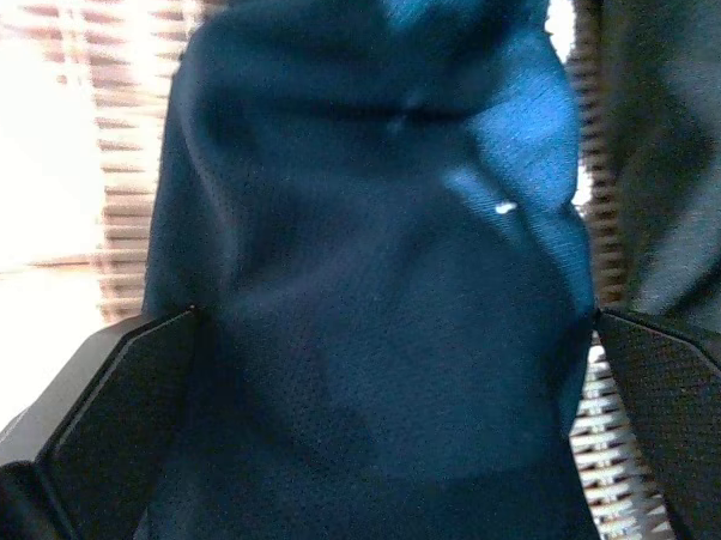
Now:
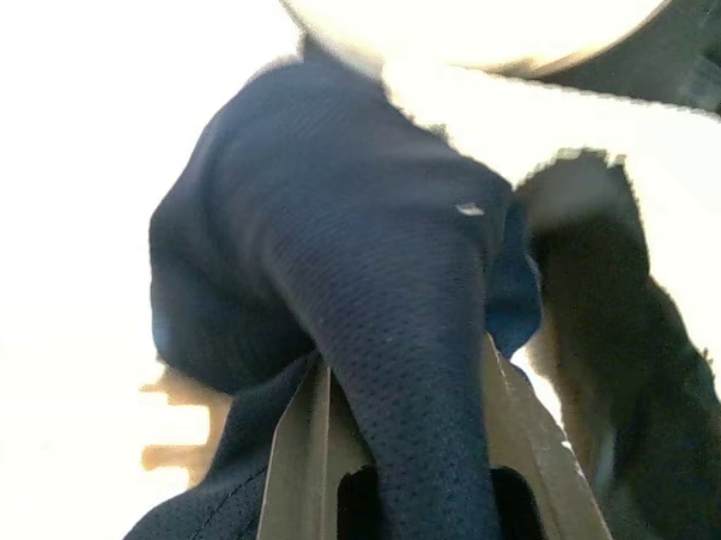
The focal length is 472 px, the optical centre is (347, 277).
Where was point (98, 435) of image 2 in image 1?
out of view
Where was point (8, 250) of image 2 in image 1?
out of view
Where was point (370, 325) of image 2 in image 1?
moved
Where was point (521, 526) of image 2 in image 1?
on the gripper
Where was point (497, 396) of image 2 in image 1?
on the gripper
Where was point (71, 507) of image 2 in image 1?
out of view
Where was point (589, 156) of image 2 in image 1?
out of view
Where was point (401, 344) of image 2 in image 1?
moved
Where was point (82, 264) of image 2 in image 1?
out of view
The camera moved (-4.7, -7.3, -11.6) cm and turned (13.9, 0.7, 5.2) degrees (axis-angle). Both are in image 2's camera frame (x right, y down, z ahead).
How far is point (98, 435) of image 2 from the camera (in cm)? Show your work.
In image 1: out of view, so can't triangulate
Depth ≈ 18.7 cm
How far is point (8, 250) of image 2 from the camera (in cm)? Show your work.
In image 1: out of view, so can't triangulate
Depth ≈ 18.4 cm
